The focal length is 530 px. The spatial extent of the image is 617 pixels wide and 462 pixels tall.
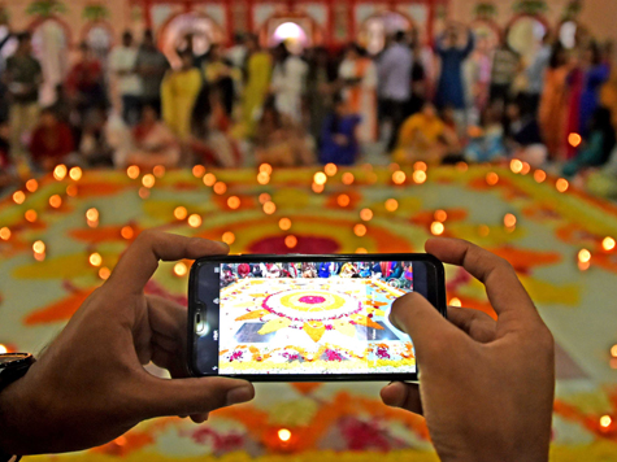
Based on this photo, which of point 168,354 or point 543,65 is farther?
point 543,65

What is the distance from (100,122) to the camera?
6.96m

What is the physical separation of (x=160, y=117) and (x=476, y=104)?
5.36m

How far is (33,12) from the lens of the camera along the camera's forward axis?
823 cm

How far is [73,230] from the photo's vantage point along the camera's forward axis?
140 inches

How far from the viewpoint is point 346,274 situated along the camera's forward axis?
1.07 metres

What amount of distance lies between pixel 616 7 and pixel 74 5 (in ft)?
27.6

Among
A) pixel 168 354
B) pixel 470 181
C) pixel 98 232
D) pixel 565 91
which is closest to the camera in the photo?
pixel 168 354

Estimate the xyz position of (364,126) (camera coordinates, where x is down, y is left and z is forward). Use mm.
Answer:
(-1711, -916, 8735)

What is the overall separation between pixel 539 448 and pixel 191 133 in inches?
251

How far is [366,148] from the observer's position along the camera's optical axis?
26.2 feet

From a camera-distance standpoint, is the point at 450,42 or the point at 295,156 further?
the point at 450,42

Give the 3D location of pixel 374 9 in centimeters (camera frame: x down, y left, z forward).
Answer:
(-373, -112, 898)

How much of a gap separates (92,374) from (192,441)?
894 mm

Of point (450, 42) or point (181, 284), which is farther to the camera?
point (450, 42)

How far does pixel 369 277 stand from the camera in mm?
1053

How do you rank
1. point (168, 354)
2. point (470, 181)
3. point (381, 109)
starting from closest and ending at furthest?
point (168, 354) → point (470, 181) → point (381, 109)

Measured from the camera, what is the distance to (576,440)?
1582 mm

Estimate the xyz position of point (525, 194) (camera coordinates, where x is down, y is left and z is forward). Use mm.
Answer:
(-304, -1782, 4359)

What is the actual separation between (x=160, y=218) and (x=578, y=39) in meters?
6.63

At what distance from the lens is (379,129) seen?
28.0 ft

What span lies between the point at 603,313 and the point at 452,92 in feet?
18.7

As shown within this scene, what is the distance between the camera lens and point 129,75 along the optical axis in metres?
6.93
